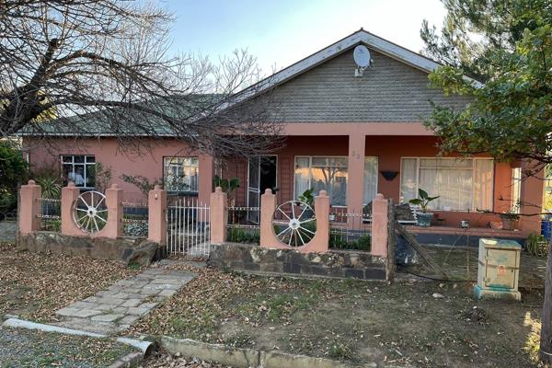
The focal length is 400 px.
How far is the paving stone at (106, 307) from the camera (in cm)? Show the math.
Opposite edges: (93, 308), (116, 306)
Actual size ≈ 33.9 cm
Size in pixels = sqrt((116 - 93)^2 + (308 - 306)^2) = 23 px
Depth = focal length * actual size / size in pixels = 400 * 33.9 / 23 = 589.6 cm
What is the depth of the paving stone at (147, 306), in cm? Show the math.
Opposite edges: (137, 307), (158, 304)
Actual size ≈ 31.9 cm
Size in pixels = sqrt((158 - 137)^2 + (307 - 304)^2) = 21 px
Depth = focal length * actual size / size in pixels = 400 * 31.9 / 21 = 607.6 cm
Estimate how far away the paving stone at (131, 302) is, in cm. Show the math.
Opposite edges: (123, 302), (141, 302)
Actual size ≈ 26.7 cm
Size in pixels = 141 - 123 = 18 px
Depth = focal length * actual size / size in pixels = 400 * 26.7 / 18 = 593.3 cm
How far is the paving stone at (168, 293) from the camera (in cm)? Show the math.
Opposite edges: (159, 293), (175, 293)
Actual size ≈ 26.0 cm
Size in pixels = 175 - 159 = 16 px
Depth = focal length * actual size / size in pixels = 400 * 26.0 / 16 = 650.0 cm
